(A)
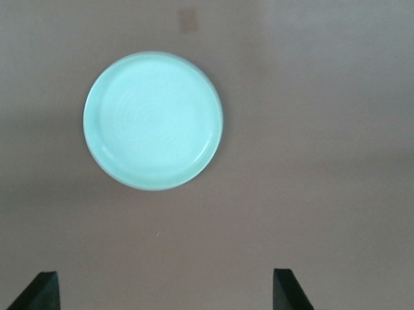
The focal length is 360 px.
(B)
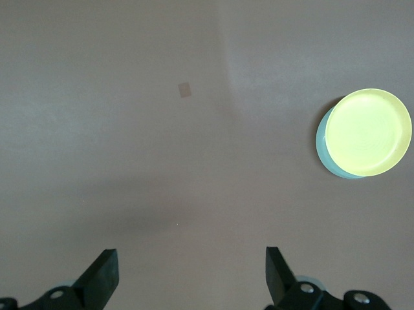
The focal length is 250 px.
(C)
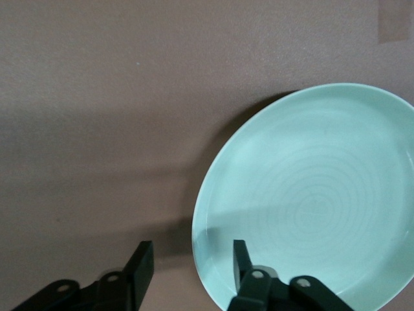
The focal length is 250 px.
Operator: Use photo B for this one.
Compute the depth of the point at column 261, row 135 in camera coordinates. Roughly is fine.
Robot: 56 centimeters
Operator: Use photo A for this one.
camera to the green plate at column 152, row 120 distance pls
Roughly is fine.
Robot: 49 centimeters
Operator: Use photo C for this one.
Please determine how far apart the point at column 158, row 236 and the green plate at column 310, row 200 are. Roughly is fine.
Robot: 11 centimeters
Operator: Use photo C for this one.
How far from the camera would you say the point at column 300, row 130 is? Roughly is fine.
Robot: 17 centimeters
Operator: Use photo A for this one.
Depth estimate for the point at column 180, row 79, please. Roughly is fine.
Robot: 48 centimeters
